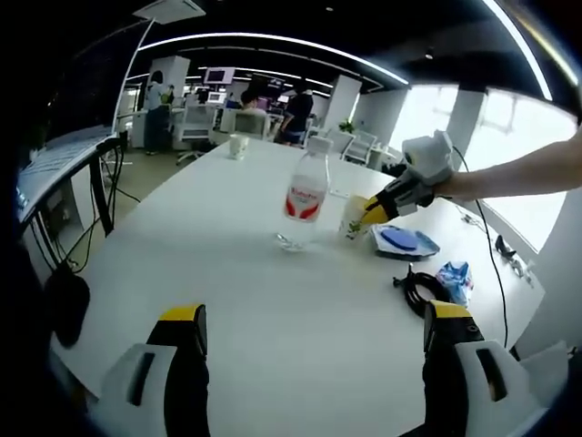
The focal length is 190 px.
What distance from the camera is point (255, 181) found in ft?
1.654

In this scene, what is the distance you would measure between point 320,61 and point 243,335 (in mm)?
5703

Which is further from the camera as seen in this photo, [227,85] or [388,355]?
[227,85]

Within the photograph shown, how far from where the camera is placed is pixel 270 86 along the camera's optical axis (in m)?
2.610

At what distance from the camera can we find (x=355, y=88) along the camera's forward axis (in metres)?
4.582

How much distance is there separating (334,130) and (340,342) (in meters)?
2.191

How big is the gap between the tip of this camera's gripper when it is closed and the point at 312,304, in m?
0.119

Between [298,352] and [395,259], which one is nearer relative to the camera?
[298,352]

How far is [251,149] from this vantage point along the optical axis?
0.782m

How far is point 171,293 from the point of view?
0.574 feet

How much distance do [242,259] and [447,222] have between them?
35.54 inches

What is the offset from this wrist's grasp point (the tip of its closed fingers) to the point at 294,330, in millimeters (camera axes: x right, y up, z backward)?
(-14, -69, -68)

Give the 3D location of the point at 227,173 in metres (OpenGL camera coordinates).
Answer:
(-0.233, 0.145, -0.503)

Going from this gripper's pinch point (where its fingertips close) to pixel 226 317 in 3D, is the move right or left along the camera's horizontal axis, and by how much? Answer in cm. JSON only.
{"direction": "left", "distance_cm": 8.8}

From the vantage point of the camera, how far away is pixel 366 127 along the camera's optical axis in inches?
209.64

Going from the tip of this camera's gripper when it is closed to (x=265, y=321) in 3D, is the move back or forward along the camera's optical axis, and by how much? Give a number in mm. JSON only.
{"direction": "forward", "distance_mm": 68}

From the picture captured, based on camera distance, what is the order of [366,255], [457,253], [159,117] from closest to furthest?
[366,255]
[457,253]
[159,117]

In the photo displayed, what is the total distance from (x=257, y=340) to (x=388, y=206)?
0.273 m

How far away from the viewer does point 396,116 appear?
3.893 meters

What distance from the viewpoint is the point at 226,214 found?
341mm

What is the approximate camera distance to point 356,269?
313mm

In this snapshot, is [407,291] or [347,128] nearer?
[407,291]

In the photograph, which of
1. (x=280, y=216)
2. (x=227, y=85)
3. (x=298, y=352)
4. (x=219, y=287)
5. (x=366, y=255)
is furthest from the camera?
(x=227, y=85)

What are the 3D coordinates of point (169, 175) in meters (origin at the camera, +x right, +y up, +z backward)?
(-1.745, 0.610, -1.886)

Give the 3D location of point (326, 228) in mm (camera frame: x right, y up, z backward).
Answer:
(35, -8, -398)

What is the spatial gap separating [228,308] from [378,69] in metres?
5.023

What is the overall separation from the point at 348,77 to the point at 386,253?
19.679 ft
